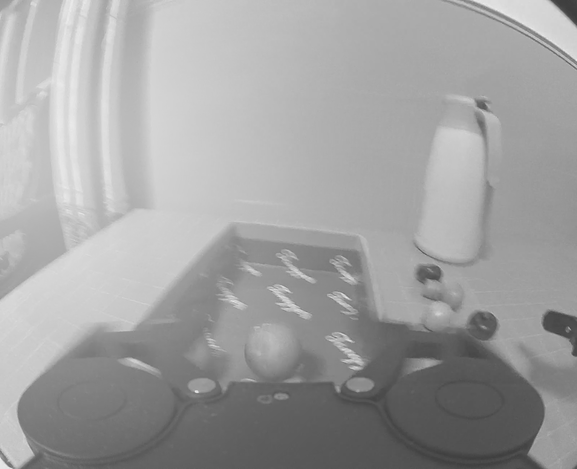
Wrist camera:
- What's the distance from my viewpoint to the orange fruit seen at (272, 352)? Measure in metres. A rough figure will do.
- 0.17 m
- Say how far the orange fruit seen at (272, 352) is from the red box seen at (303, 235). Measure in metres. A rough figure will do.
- 0.19 m
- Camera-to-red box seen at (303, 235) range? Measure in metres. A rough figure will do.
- 0.33 m
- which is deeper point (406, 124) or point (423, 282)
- point (406, 124)
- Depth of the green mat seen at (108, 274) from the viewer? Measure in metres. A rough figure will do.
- 0.32 m
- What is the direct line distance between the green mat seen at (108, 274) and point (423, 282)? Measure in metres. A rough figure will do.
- 0.43 m
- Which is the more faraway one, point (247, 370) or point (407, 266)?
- point (407, 266)
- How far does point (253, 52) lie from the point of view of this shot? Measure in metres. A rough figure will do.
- 0.44 m
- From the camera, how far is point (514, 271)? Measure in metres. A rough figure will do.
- 0.35 m
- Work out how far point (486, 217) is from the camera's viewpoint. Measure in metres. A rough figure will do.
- 0.34 m
